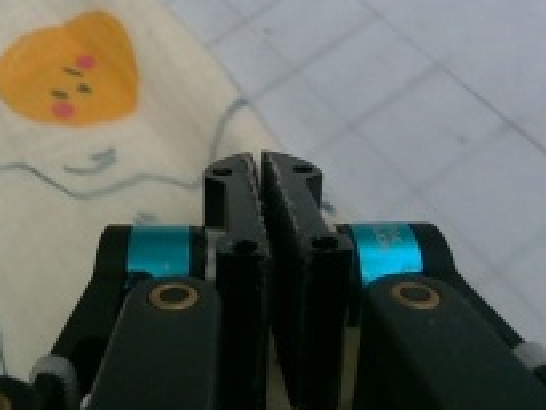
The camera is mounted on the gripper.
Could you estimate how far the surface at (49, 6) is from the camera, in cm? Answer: 14.9
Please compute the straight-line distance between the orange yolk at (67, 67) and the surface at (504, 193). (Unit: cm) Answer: 10.1
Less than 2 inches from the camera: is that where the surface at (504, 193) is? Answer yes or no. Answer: no
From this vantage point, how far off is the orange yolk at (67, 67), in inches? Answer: 5.4
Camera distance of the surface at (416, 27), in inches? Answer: 5.2
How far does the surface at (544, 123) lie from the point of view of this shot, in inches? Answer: 4.7
